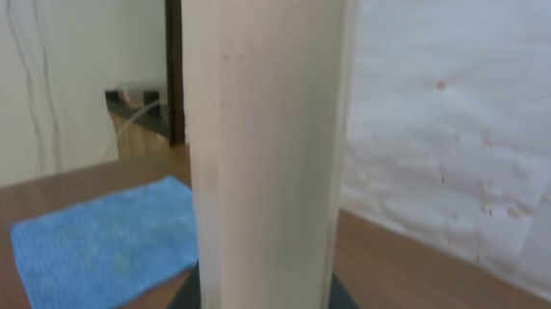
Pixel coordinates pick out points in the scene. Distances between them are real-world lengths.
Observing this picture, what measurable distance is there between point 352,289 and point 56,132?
1595 millimetres

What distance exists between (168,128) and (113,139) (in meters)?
0.71

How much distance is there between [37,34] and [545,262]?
5.846 feet

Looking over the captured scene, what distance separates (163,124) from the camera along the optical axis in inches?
46.24

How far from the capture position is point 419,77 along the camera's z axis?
48.5 centimetres

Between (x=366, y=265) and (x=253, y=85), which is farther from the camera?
(x=366, y=265)

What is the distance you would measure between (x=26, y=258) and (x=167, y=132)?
742 mm

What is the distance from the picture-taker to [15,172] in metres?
1.42

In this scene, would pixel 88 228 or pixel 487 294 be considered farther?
pixel 88 228

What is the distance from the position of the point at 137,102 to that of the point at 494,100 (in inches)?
52.88

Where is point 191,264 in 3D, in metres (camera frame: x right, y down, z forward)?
(-0.122, 0.160, 0.450)

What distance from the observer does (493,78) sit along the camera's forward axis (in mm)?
422

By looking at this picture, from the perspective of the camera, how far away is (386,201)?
21.91 inches

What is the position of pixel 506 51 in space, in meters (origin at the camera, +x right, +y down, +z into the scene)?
(0.286, -0.127, 0.409)

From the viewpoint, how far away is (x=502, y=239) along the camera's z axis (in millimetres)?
444

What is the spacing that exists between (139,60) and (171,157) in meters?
1.03

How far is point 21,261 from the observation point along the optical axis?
441 mm

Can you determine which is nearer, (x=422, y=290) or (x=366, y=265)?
(x=422, y=290)

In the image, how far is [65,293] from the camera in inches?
15.29

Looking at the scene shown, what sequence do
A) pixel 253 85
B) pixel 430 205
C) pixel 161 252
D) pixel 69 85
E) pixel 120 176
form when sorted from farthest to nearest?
pixel 69 85
pixel 120 176
pixel 430 205
pixel 161 252
pixel 253 85

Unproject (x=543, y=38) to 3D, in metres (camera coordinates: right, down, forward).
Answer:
(0.310, -0.135, 0.385)

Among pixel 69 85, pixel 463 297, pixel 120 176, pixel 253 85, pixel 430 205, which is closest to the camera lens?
pixel 253 85

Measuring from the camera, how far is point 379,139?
0.55m
